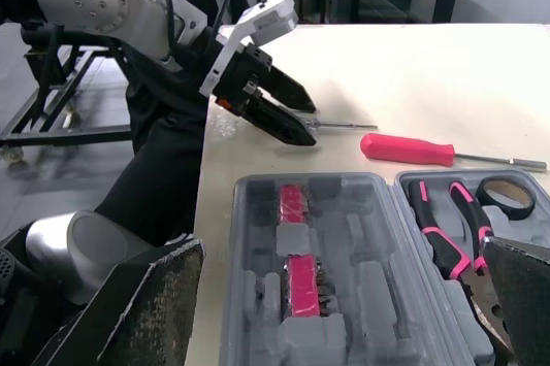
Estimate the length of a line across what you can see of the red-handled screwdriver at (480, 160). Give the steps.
True span ~ 17.0 cm
Opposite edges: (360, 144), (546, 170)
Span in pixels = sqrt((546 - 360)**2 + (170 - 144)**2) = 188 px
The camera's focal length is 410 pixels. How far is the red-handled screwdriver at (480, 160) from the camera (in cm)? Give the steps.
Distance from the camera = focal length * true span / span in pixels = 410 * 17.0 / 188 = 37.1 cm
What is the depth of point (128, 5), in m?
0.313
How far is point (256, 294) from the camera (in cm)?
24.5
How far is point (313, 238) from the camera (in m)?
0.279
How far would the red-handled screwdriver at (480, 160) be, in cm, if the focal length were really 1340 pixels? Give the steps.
Distance from the camera = focal length * true span / span in pixels = 1340 * 17.0 / 188 = 121.2 cm
